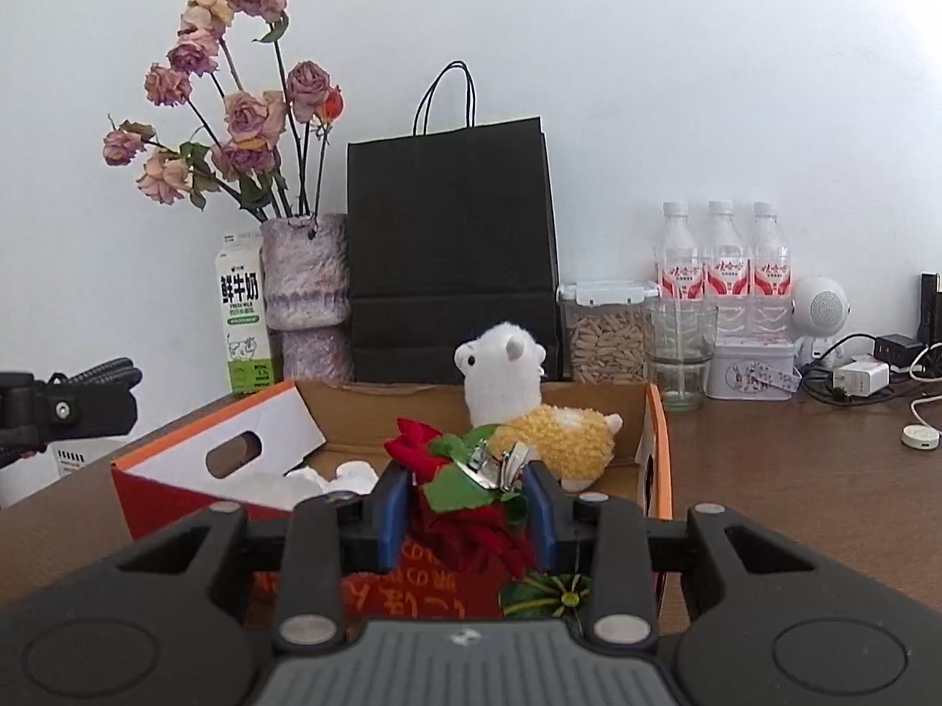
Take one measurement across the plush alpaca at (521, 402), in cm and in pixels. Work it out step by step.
Physical span ≈ 14.1 cm
Edges: (460, 346), (600, 474)
Apparent span = sqrt((600 - 460)^2 + (474 - 346)^2) = 190 px
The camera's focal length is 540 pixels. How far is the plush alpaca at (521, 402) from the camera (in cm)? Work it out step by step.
Depth = focal length * physical span / apparent span = 540 * 14.1 / 190 = 40.1 cm
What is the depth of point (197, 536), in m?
0.079
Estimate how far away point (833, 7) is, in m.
0.527
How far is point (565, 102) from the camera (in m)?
0.659
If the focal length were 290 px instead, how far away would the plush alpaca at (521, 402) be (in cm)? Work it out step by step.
Depth = focal length * physical span / apparent span = 290 * 14.1 / 190 = 21.5 cm
